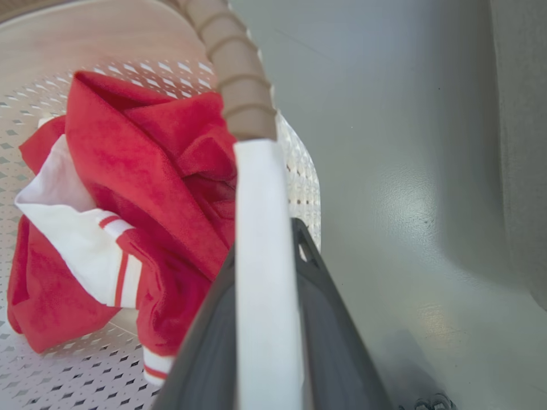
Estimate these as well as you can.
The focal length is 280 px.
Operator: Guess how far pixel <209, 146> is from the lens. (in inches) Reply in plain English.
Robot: 5.7 inches.
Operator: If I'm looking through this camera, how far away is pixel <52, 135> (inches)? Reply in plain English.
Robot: About 6.9 inches from the camera.
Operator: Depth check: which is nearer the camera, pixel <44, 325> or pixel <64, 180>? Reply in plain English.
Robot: That's pixel <64, 180>.
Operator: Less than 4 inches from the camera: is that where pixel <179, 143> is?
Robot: No
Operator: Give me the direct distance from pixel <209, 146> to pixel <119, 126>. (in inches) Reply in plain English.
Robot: Straight line: 1.9 inches.
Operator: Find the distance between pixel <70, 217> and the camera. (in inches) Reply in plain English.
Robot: Depth: 5.9 inches.
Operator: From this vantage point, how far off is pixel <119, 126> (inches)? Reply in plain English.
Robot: Close to 5.5 inches.
